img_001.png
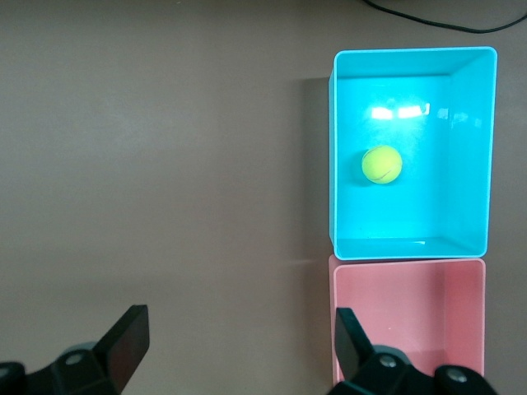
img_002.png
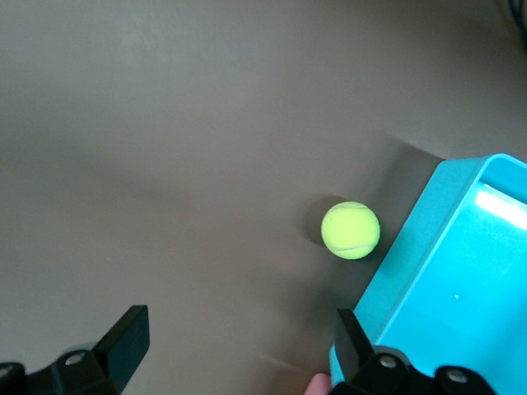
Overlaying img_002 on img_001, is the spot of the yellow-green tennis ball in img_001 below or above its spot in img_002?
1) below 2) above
2
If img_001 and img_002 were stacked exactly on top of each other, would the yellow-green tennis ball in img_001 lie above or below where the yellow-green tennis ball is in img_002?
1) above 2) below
1
